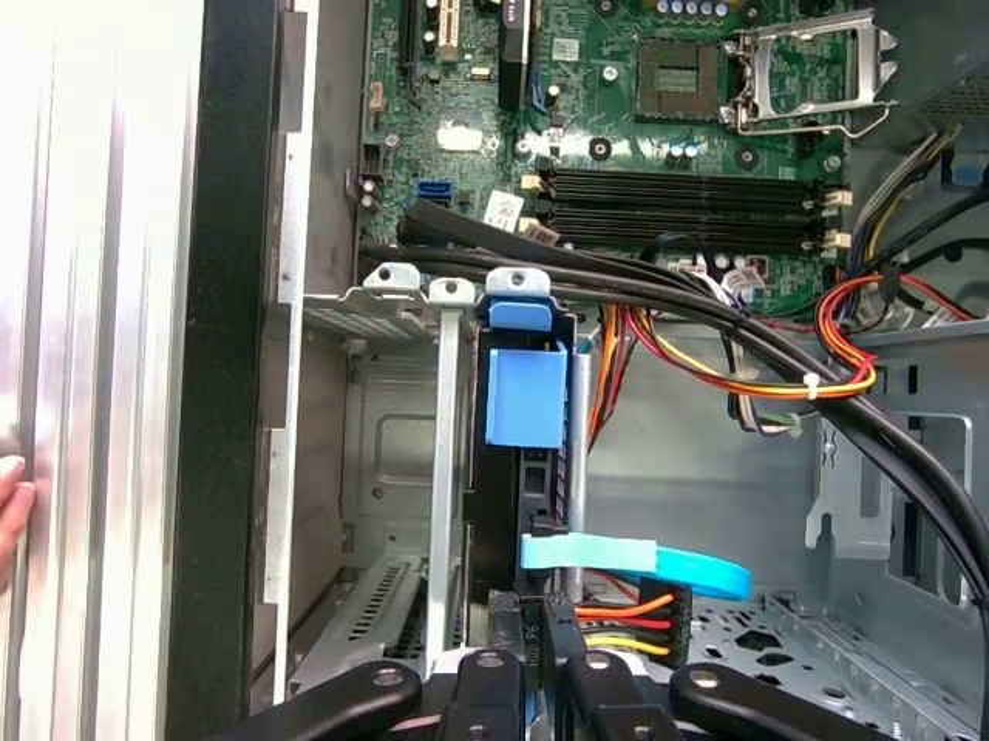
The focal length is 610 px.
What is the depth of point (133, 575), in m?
0.319
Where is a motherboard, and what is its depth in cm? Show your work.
Position in the image: (564, 122)
Edge pixels: (362, 142), (842, 157)
Size in the image = √((842 − 362)² + (157 − 142)²) = 480 px
Real size ≈ 24.3 cm
Depth = focal length × real size ÷ size in the image = 610 × 24.3 ÷ 480 = 30.9 cm
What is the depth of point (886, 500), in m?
0.262
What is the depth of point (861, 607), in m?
0.282
